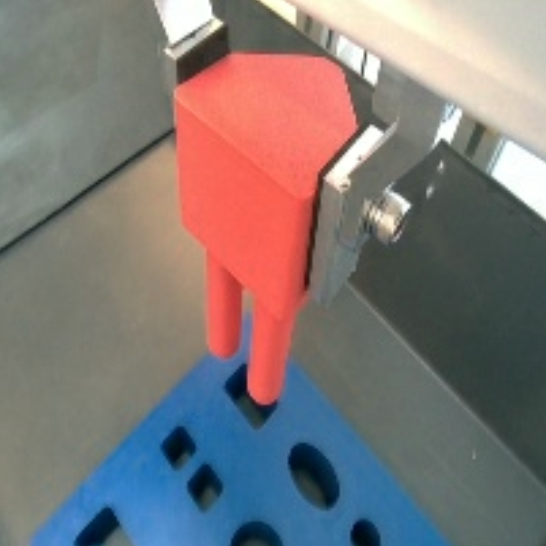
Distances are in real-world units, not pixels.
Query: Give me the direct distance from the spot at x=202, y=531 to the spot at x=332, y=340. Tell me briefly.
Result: Close to 0.205 meters.
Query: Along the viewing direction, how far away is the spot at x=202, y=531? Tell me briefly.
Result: Approximately 0.303 meters.
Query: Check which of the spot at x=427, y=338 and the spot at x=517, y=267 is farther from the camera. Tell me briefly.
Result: Probably the spot at x=427, y=338.
